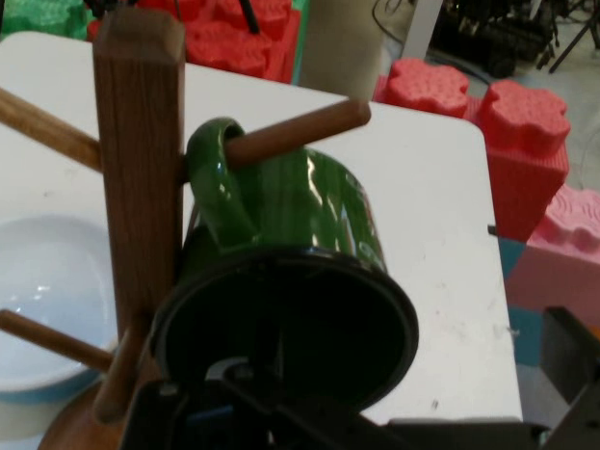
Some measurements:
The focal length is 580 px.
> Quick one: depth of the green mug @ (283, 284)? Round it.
Depth: 25 cm.
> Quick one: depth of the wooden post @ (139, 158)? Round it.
Depth: 17 cm.
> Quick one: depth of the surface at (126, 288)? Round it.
Depth: 21 cm.
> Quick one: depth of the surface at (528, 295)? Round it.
Depth: 103 cm.
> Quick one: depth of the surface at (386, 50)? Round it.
Depth: 201 cm.
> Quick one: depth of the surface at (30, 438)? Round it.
Depth: 39 cm.
